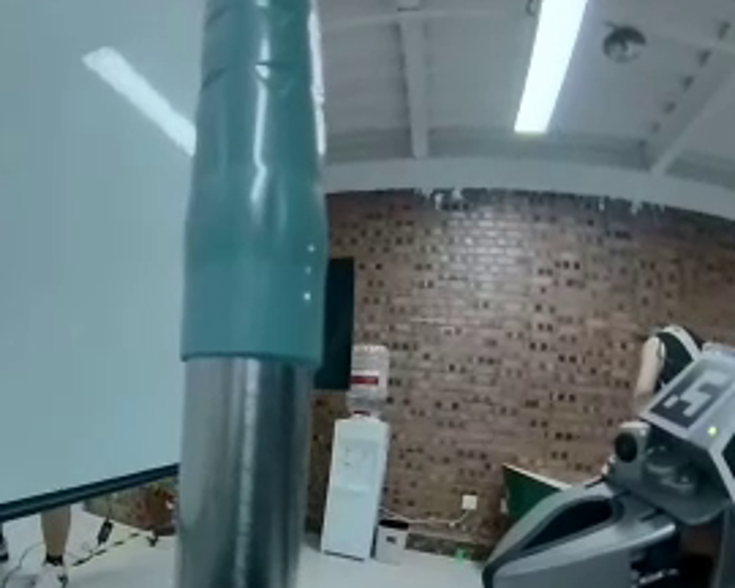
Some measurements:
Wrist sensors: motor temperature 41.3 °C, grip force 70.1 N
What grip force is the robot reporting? The grip force is reported as 70.1 N.
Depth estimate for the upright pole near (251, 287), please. Seen from the camera, the upright pole near (251, 287) lies at a depth of 7 centimetres.
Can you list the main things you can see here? Pole, water dispenser, gripper, large pale panel, ceiling light, people
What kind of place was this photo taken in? It looks like an indoor room with a brick wall and a white ceiling with strip lights.
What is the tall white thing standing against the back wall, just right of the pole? A water dispenser
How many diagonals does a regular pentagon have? A regular pentagon has five diagonals.
